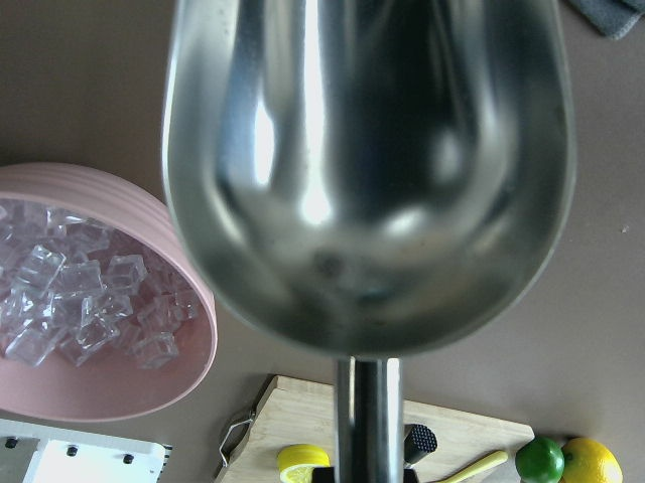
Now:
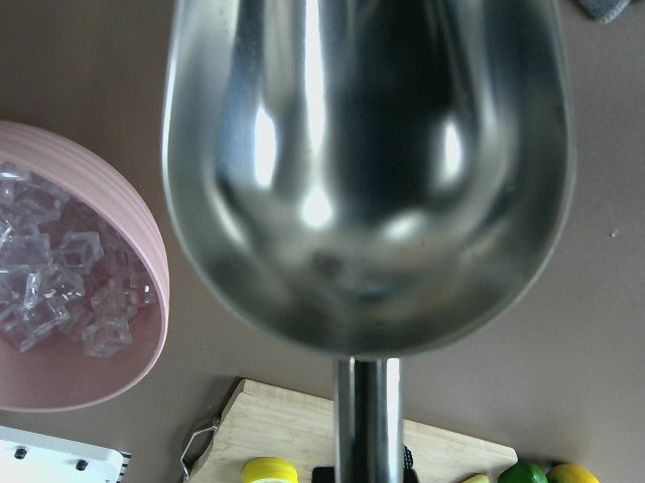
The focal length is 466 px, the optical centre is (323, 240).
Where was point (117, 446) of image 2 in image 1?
[159, 439]
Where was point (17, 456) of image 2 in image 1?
[69, 454]
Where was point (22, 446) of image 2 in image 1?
[73, 444]
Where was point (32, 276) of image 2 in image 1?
[86, 300]
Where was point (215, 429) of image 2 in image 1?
[251, 421]
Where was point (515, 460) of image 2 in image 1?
[532, 436]
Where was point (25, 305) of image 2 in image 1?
[81, 325]
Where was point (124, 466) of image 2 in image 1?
[166, 457]
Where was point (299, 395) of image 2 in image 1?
[329, 388]
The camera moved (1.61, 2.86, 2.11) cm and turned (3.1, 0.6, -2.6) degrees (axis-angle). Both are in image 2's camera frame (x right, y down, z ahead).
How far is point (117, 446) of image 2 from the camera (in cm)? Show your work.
In image 1: (159, 439)
Lens distortion: small
Corrected for the turn = (159, 439) rotated by (-3.1, -0.6, 2.6) degrees = (140, 462)
Parallax in x = 140 − 117 = 23 px
Pixels from centre = 140 − 323 = -183 px
Depth = (focal length × move right − pixels from centre × move ahead) / parallax = (466 × 1.61 − (-183) × 2.11) / 23 = (750.26 − (-386.13)) / 23 = 1136.39 / 23 = 49.4 cm
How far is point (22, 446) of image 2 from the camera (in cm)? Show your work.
In image 1: (73, 444)
Lens distortion: small
Corrected for the turn = (73, 444) rotated by (-3.1, -0.6, 2.6) degrees = (50, 464)
Parallax in x = 50 − 22 = 28 px
Pixels from centre = 50 − 323 = -273 px
Depth = (focal length × move right − pixels from centre × move ahead) / parallax = (466 × 1.61 − (-273) × 2.11) / 28 = (750.26 − (-576.03)) / 28 = 1326.29 / 28 = 47.4 cm
